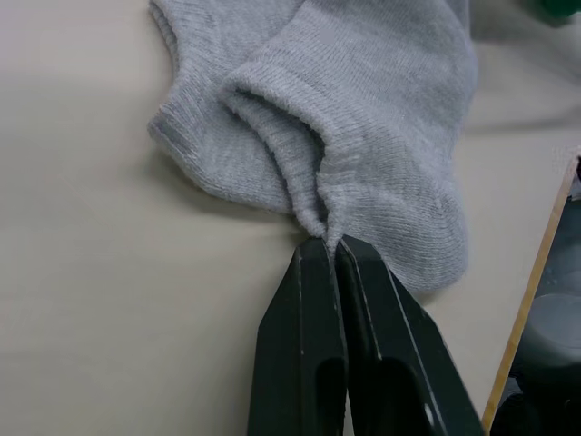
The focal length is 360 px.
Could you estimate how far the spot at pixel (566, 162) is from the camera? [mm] That's 179mm.
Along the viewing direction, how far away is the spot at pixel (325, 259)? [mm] The depth is 77mm.
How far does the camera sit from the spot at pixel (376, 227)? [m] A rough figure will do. Roughly 0.10m.
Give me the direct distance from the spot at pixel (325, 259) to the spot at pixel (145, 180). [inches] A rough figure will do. Around 2in, point to point.
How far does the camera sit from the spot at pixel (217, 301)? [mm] Roughly 90mm.
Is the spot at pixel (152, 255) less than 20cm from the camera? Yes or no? yes
